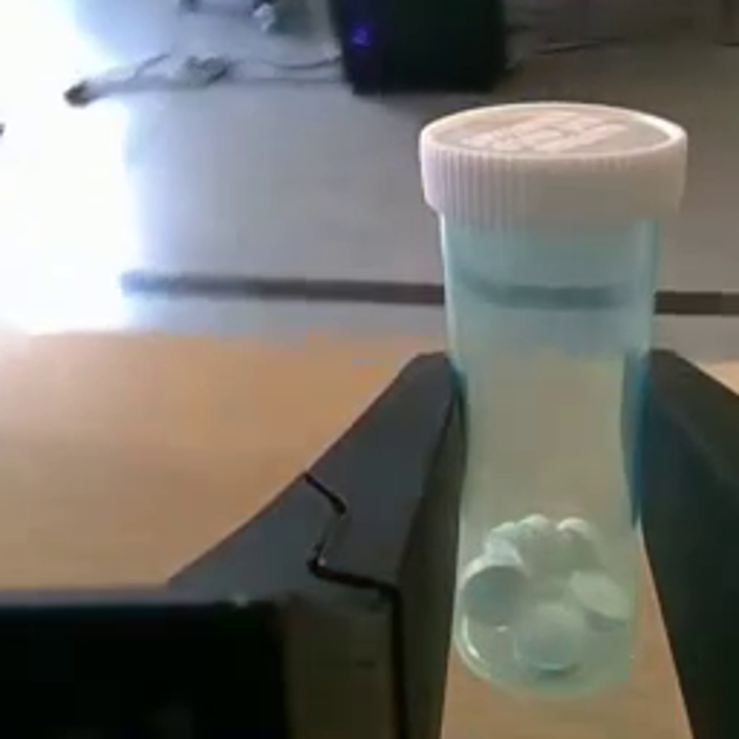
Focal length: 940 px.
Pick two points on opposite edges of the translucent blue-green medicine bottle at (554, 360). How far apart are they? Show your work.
True span ≈ 6.7 cm
Endpoints: (554, 105), (554, 694)
Span in the image = 694 − 105 = 589 px
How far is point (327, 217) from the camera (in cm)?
218.5
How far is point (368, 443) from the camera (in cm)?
8.1
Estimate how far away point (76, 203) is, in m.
2.369
